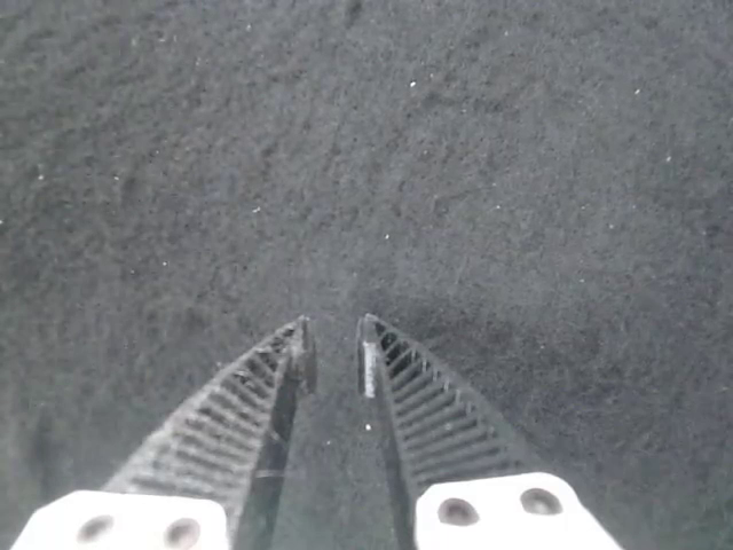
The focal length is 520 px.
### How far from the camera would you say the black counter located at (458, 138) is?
Somewhere near 0.139 metres.

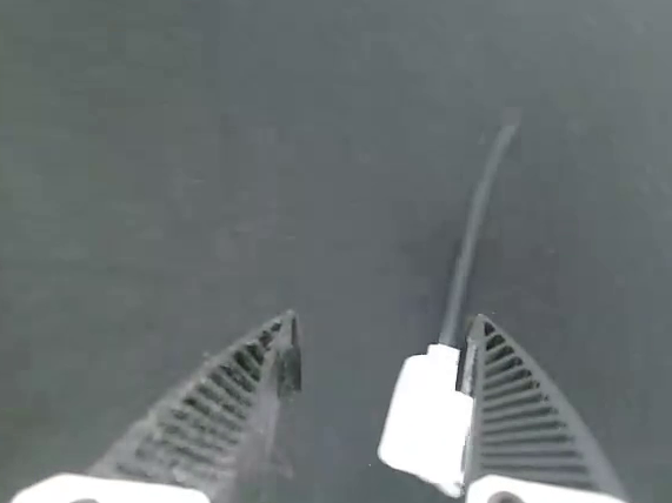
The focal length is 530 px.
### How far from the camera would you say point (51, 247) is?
Somewhere near 0.232 metres.

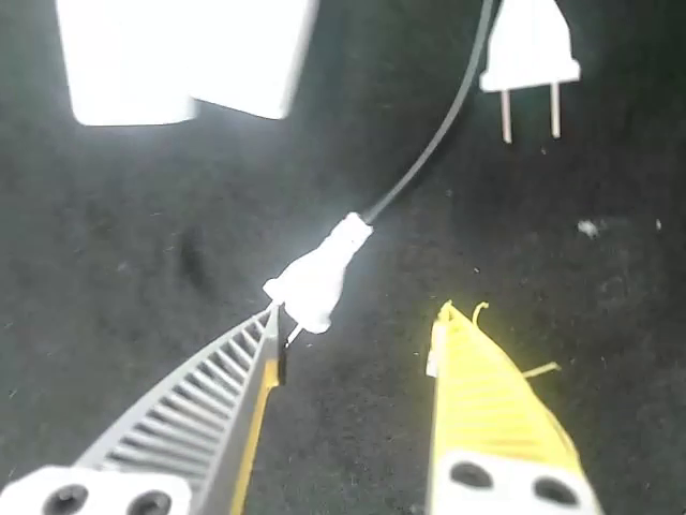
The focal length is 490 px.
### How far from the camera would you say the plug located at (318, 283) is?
Somewhere near 0.155 metres.

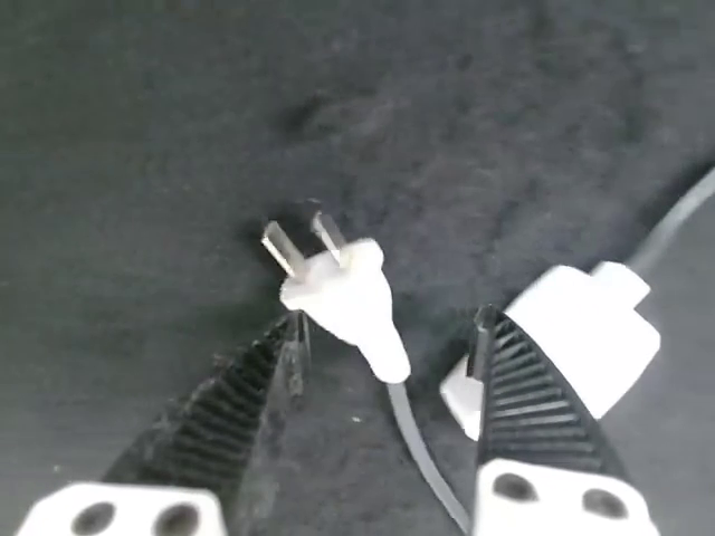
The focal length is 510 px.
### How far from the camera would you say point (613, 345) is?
Somewhere near 0.127 metres.

